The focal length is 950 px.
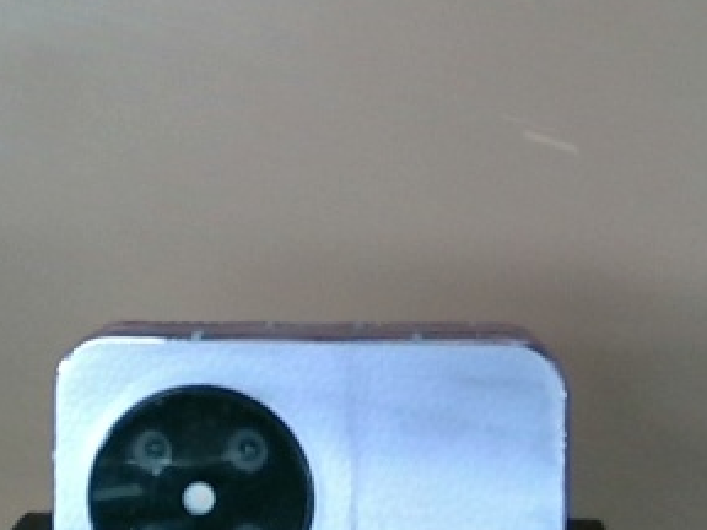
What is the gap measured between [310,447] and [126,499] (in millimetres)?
26

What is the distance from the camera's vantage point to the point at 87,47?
33.7 centimetres

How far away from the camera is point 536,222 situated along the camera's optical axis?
1.112 feet

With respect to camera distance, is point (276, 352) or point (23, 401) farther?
point (23, 401)

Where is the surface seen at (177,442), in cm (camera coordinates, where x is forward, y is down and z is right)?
(13.4, 2.4, -2.4)

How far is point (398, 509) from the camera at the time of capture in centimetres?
13.5

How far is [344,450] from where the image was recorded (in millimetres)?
135

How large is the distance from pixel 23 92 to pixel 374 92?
0.13 metres

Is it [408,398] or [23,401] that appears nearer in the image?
[408,398]

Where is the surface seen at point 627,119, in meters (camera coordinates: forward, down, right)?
(0.331, -0.052, 0.097)

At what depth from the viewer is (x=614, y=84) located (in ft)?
1.08

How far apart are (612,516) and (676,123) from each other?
0.480 feet

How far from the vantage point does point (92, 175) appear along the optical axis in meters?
0.34

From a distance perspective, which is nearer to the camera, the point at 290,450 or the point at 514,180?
the point at 290,450

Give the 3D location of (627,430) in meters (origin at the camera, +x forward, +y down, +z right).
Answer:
(0.349, 0.060, 0.101)

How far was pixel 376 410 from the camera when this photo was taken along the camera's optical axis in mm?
135

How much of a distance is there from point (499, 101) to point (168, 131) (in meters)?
0.12

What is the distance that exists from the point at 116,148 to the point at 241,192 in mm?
48

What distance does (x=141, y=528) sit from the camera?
0.13 metres

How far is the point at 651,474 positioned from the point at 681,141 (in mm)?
123

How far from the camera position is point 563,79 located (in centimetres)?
33.1
